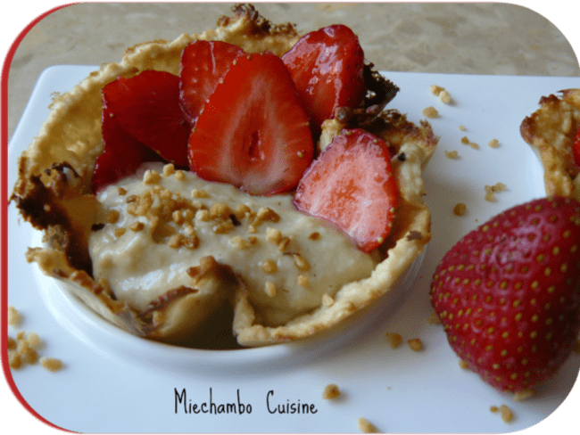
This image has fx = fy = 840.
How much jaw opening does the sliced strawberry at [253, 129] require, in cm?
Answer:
2.8 cm
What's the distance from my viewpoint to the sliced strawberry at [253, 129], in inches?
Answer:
7.9 in
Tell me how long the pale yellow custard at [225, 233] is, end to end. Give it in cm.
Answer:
6.0 cm
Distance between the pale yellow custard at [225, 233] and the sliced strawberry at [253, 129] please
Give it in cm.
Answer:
3.0 cm
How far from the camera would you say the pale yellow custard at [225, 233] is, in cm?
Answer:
18.6 cm
